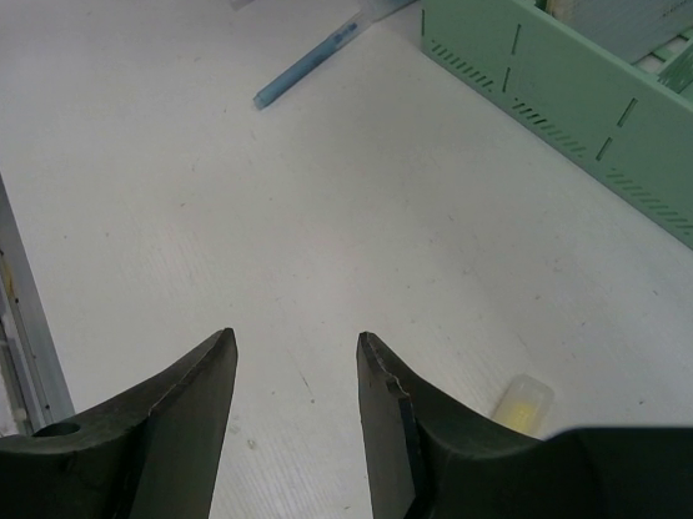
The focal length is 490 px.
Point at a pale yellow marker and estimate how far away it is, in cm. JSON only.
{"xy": [522, 408], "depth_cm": 28.5}
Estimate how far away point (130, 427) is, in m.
0.077
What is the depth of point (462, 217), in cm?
33.5
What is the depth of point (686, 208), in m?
0.281
